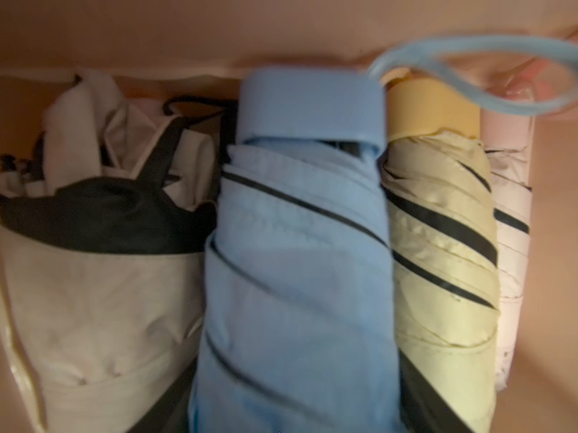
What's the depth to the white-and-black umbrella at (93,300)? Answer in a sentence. The camera sees the white-and-black umbrella at (93,300) at a depth of 0.075m.
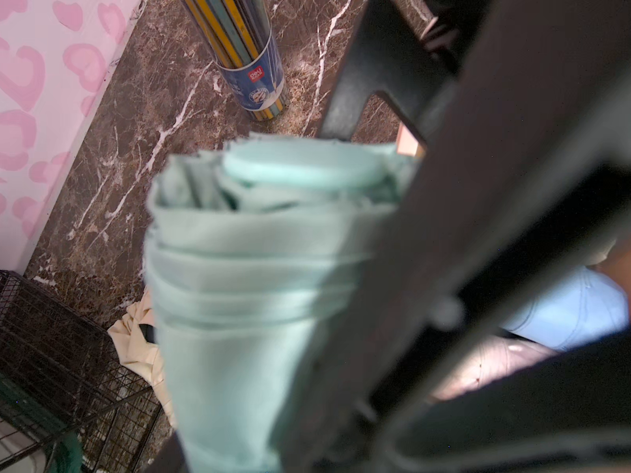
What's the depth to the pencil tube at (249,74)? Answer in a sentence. The camera sees the pencil tube at (249,74) at a depth of 0.259m.
